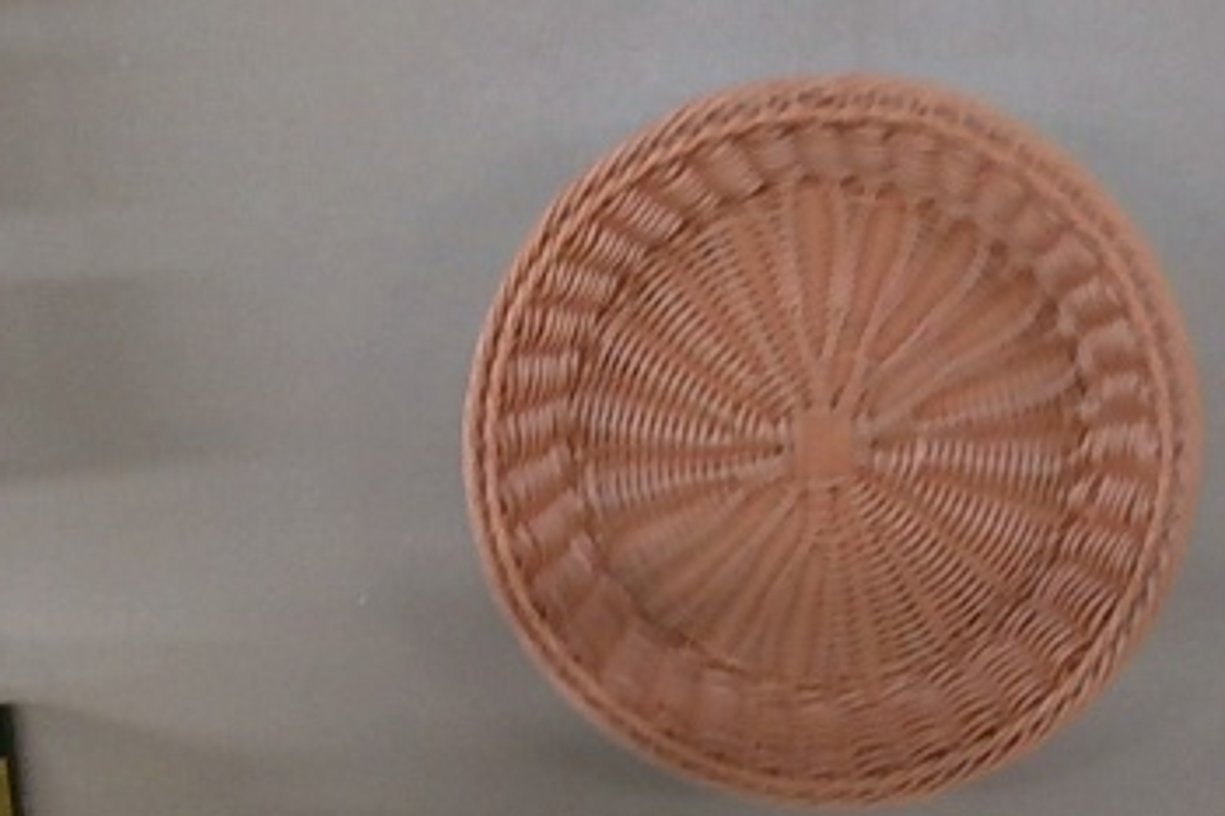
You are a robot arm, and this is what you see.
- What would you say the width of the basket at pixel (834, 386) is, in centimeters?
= 28.9
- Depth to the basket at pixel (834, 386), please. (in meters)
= 0.579
